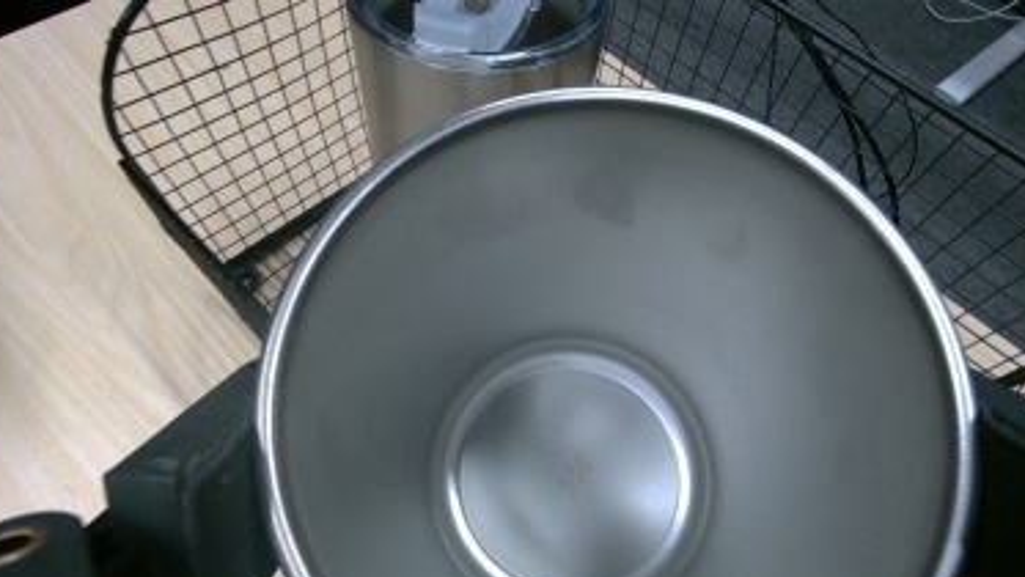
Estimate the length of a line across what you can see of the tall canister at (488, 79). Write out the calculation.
True span ≈ 7.8 cm
Opposite edges: (358, 79), (592, 79)
Apparent span = 592 − 358 = 234 px
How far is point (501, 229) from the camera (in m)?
0.094
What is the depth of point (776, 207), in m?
0.084
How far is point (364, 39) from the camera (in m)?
0.187
